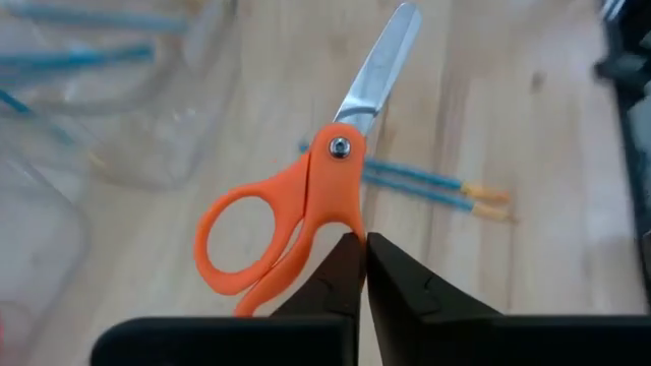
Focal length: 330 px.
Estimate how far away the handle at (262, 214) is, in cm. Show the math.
Actual size ≈ 5.1 cm
Edges: (201, 276), (308, 169)
Size in the image = √((308 - 201)² + (276 - 169)²) = 151 px
Distance = focal length × actual size / size in the image = 330 × 5.1 / 151 = 11.1 cm
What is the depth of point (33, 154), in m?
0.218
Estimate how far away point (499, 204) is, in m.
0.265
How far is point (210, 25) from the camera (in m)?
0.285
